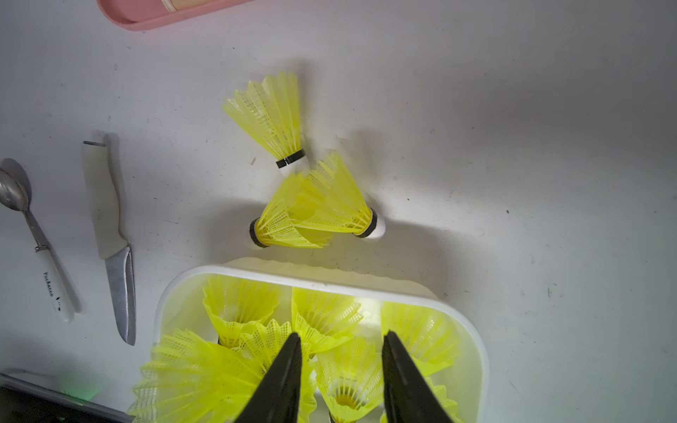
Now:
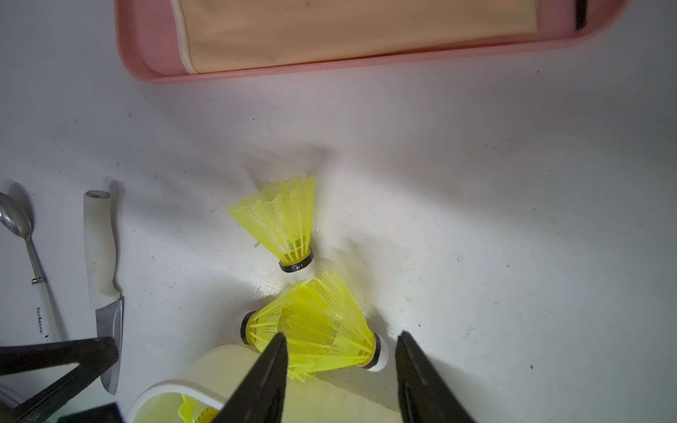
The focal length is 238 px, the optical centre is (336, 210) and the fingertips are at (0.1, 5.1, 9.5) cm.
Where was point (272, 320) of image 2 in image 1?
[277, 211]
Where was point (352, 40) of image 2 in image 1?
out of view
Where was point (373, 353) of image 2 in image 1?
[369, 223]
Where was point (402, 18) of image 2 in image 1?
out of view
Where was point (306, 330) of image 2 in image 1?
[308, 211]
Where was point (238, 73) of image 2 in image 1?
[214, 4]
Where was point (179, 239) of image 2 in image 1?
[178, 175]
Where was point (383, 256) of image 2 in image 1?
[368, 145]
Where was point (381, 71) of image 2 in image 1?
out of view
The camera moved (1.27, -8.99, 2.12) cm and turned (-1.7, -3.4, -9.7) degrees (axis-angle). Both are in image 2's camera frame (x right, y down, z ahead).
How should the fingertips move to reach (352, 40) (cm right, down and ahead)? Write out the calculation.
Match in image 1: out of view, so can't triangulate
Depth by eye ≈ 17.6 cm
Right of the camera ≈ 1.1 cm
Down from the camera ≈ -11.8 cm
From the fingertips = (right, down, depth) - fingertips = (1.1, -11.8, 17.6) - (0.1, 5.1, 9.5) = (1.0, -16.9, 8.1) cm
Between the fingers? no
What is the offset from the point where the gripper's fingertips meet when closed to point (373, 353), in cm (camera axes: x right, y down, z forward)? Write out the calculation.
Match in image 1: (369, 223)
Lens distortion: small
Without the rotation = (369, 223) rotated by (1.7, 3.4, 9.7) degrees = (381, 223)
Disparity in y = 223 - 353 = -130 px
Pixels from centre = 223 - 210 = 13 px
Depth = (focal length × move down - pixels from centre × move ahead) / disparity = (238 × (-8.99) - 13 × 2.12) / (-130) = (-2139.62 - 27.56) / (-130) = -2167.18 / (-130) = 16.7 cm
Right of the camera ≈ 2.6 cm
Down from the camera ≈ 9.4 cm
From the fingertips = (right, down, depth) - fingertips = (2.6, 9.4, 16.7) - (0.1, 5.1, 9.5) = (2.5, 4.3, 7.2) cm
Between the fingers? no
